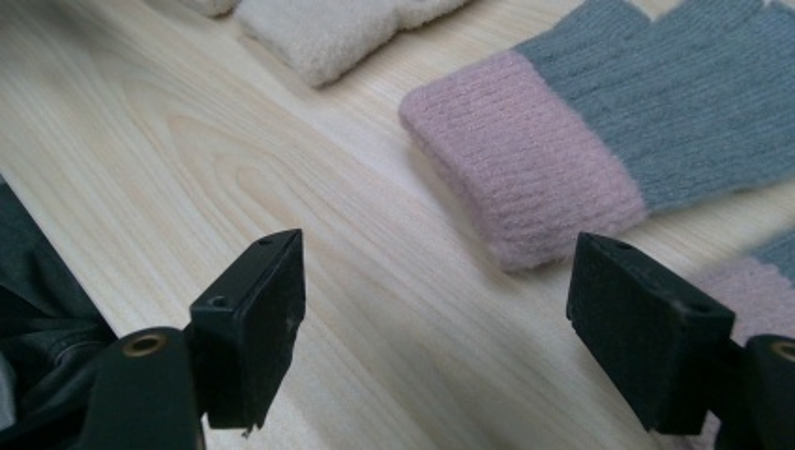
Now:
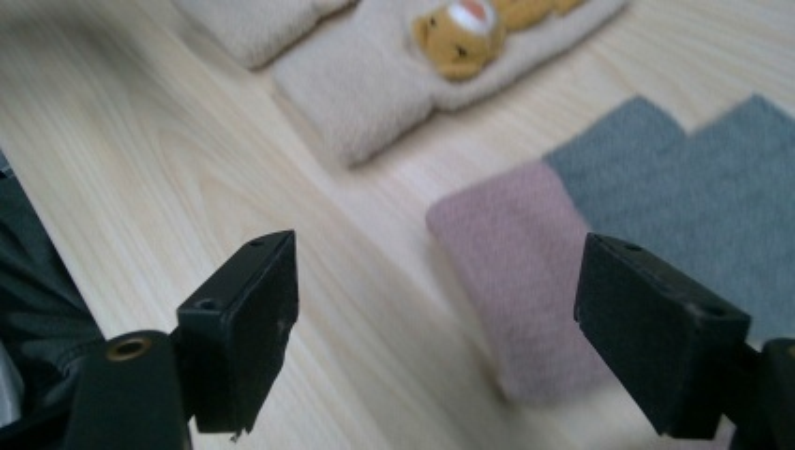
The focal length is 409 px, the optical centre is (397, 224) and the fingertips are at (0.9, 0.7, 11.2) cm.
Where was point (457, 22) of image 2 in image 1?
out of view
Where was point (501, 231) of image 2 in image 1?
[475, 109]
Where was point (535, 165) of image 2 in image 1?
[503, 53]
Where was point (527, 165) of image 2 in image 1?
[495, 54]
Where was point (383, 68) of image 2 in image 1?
out of view
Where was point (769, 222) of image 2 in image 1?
[741, 79]
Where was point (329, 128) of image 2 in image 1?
[295, 46]
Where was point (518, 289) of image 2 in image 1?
[498, 156]
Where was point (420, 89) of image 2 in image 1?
[384, 4]
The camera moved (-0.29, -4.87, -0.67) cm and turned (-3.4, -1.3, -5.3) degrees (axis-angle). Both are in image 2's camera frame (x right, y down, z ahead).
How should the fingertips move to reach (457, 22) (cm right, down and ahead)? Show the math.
Match in image 1: out of view, so can't triangulate
Estimated depth ≈ 18.1 cm
Right of the camera = (x - centre x) × depth / focal length = (457 - 397) × 18.1 / 409 = 2.7 cm
Down from the camera = (y - centre y) × depth / focal length = (22 - 224) × 18.1 / 409 = -8.9 cm
From the fingertips = (right, down, depth) - fingertips = (2.7, -8.9, 18.1) - (0.9, 0.7, 11.2) = (1.8, -9.6, 6.9) cm
Between the fingers? no
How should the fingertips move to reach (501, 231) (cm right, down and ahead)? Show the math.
Match in image 1: (475, 109)
Lens distortion: small
Without the rotation = (475, 109) rotated by (3.4, 1.3, 5.3) degrees = (498, 90)
Disparity in y = 90 - 231 = -141 px
Pixels from centre = 90 - 224 = -134 px
Depth = (focal length × move down - pixels from centre × move ahead) / disparity = (409 × (-4.87) - (-134) × (-0.67)) / (-141) = (-1991.83 - 89.78) / (-141) = -2081.61 / (-141) = 14.8 cm
Right of the camera = (x - centre x) × depth / focal length = (501 - 397) × 14.8 / 409 = 3.8 cm
Down from the camera = (y - centre y) × depth / focal length = (231 - 224) × 14.8 / 409 = 0.3 cm
From the fingertips = (right, down, depth) - fingertips = (3.8, 0.3, 14.8) - (0.9, 0.7, 11.2) = (2.9, -0.4, 3.6) cm
Between the fingers? no
